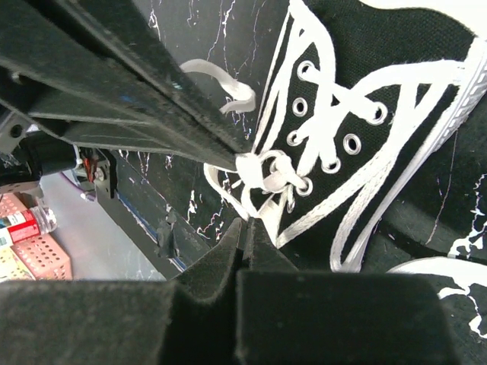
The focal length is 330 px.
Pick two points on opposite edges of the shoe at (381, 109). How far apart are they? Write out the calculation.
Physical size: about 8.6 cm
Edge pixels: (279, 37), (437, 148)
Apparent size = sqrt((437 - 279)^2 + (148 - 37)^2) = 193 px
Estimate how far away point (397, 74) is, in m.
0.12
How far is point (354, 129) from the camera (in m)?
0.13
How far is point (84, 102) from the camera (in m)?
0.12
